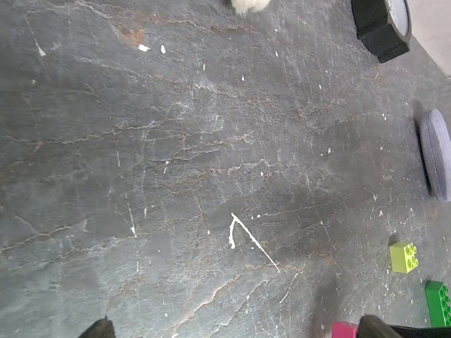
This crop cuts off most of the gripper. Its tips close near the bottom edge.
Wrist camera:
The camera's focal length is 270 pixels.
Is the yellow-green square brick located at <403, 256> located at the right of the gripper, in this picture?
Yes.

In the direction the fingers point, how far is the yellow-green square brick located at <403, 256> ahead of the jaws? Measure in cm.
21.9 cm.

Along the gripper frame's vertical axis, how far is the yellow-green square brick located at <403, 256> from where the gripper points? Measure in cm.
Down 15.7 cm.

